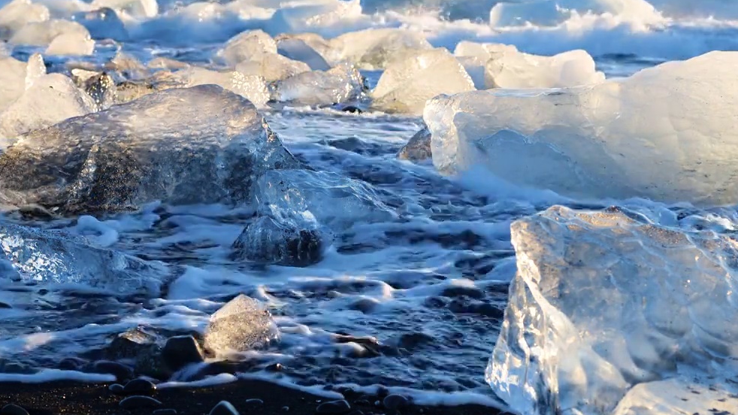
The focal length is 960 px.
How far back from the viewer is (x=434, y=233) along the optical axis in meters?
3.98

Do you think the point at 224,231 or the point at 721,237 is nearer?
the point at 721,237

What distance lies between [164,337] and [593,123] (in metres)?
2.68

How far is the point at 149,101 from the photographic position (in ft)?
14.9

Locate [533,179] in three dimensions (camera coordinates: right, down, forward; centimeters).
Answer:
(82, -14, 473)

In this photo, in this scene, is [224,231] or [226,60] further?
[226,60]

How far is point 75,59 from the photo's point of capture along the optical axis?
1222cm

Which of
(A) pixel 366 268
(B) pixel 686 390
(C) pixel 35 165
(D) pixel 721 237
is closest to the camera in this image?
(B) pixel 686 390

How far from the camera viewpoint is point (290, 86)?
319 inches

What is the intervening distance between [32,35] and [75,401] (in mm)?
13773

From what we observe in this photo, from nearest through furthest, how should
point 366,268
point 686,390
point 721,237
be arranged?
point 686,390
point 721,237
point 366,268

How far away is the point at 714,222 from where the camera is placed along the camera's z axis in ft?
13.6

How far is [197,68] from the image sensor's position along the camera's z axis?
8.79 meters

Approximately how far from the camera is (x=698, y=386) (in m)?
2.10

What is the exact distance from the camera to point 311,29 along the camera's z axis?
17.4 meters

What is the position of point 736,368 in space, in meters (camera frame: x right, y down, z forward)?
(0.85, 0.37, 2.19)

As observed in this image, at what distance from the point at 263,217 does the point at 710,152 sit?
2194 millimetres

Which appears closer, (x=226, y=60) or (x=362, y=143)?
(x=362, y=143)

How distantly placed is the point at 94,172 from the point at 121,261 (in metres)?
1.23

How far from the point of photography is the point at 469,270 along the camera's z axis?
345cm

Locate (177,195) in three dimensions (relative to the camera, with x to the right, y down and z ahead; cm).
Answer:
(-87, -6, 436)

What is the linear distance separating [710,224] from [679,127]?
0.57 metres

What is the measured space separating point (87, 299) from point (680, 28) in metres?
15.1
